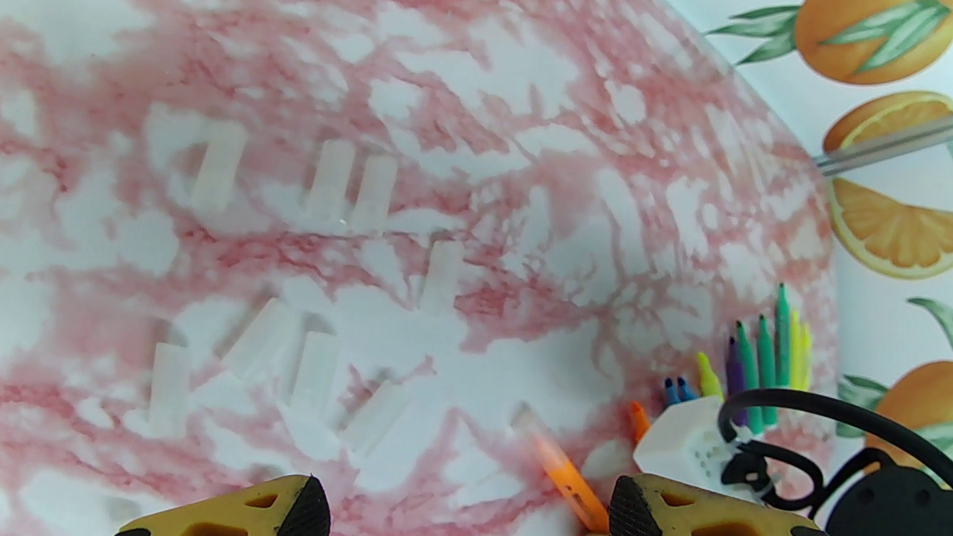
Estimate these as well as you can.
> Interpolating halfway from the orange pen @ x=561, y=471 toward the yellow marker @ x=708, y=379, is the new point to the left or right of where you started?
right
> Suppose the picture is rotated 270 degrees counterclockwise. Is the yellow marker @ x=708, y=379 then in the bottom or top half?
bottom
